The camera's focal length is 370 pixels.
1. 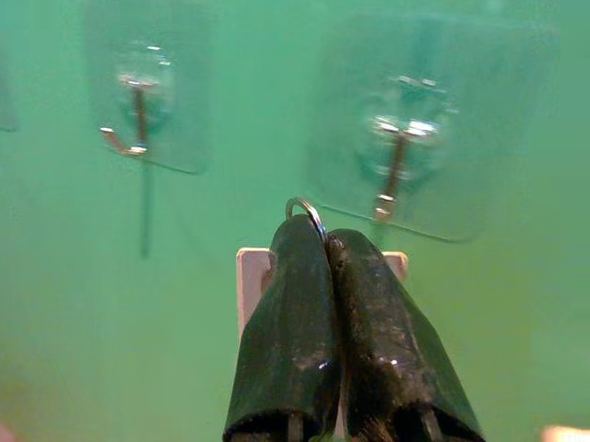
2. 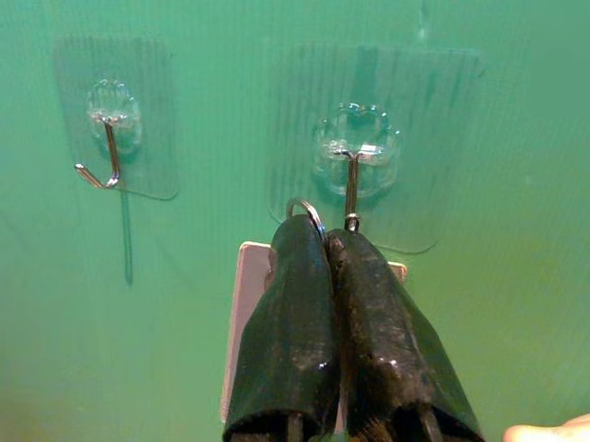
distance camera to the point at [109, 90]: 133mm.
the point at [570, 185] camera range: 99mm.
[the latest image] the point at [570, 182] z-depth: 99mm.
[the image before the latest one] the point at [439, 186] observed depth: 111mm.
